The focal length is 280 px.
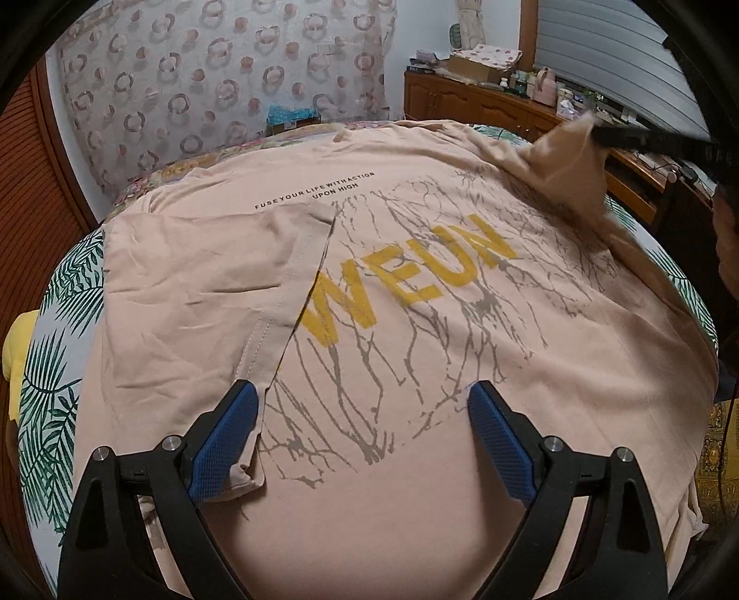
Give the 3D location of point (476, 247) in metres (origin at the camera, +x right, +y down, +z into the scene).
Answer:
(0.076, -0.042, 0.176)

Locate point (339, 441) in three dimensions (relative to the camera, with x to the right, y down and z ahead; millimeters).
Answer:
(-10, 55, 109)

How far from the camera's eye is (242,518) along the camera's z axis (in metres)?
0.09

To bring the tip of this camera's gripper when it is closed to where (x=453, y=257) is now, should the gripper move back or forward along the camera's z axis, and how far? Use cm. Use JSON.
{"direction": "forward", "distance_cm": 3.9}

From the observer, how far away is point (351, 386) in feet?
0.40

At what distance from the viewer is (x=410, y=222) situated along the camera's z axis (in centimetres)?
18.8

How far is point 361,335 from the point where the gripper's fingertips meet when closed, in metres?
0.02

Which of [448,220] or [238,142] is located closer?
[448,220]

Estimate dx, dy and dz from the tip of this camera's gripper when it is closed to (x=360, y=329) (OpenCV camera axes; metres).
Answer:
(-0.001, -0.025, 0.009)

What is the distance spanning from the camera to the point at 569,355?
0.402 feet

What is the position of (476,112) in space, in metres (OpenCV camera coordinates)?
(0.653, -1.130, 1.251)

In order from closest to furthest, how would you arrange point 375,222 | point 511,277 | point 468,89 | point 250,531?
point 250,531 < point 511,277 < point 375,222 < point 468,89

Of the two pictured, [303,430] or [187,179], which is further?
[187,179]

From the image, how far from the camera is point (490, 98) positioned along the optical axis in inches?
43.82

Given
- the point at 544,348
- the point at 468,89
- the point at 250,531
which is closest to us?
the point at 250,531

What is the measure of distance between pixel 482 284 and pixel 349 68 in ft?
6.77

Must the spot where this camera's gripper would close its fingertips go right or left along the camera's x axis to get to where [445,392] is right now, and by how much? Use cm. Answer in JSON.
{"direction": "right", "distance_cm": 3.7}

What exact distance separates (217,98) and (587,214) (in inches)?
78.62

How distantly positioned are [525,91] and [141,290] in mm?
1964

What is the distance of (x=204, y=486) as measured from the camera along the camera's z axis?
60 millimetres

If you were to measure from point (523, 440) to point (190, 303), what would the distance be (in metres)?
0.17

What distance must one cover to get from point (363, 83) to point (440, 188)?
198.4cm

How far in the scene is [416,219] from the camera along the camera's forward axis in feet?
0.62

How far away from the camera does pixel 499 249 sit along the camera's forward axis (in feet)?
0.58

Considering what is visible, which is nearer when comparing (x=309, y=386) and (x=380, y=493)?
(x=380, y=493)

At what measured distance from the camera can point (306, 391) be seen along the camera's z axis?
120mm

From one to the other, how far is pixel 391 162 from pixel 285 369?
0.22 metres
